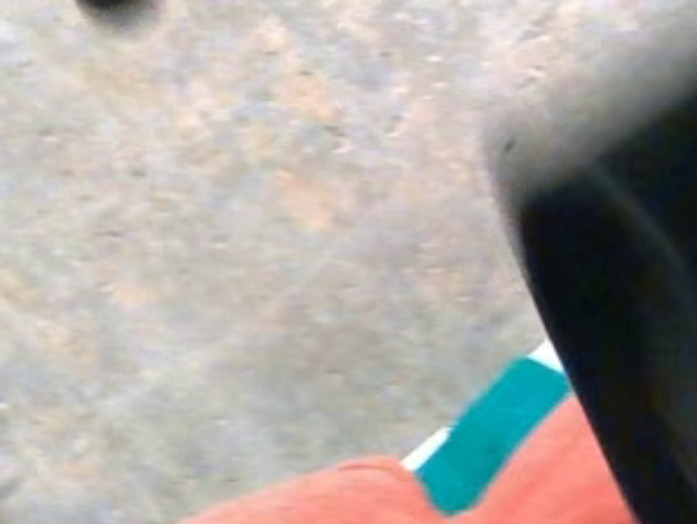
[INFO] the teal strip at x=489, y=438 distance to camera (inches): 18.8
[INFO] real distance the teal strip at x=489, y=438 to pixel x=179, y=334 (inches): 6.8
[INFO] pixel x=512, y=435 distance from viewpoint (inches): 18.2
